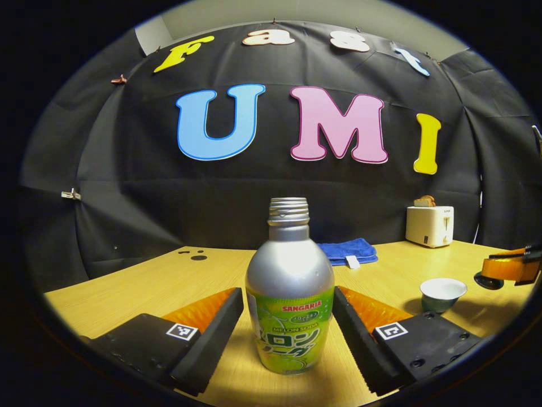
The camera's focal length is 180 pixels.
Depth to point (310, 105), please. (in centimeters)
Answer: 50.2 cm
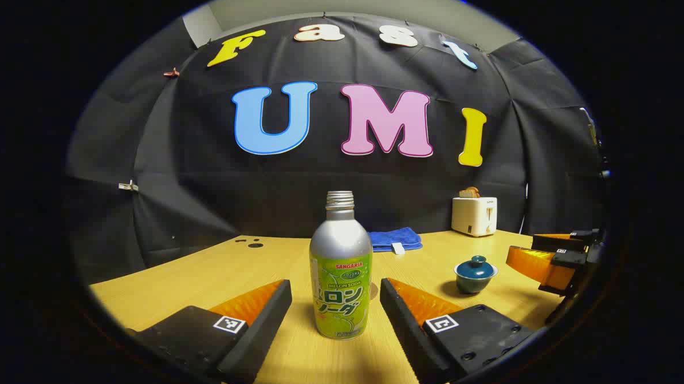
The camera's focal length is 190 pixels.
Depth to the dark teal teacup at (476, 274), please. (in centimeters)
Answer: 19.4 cm
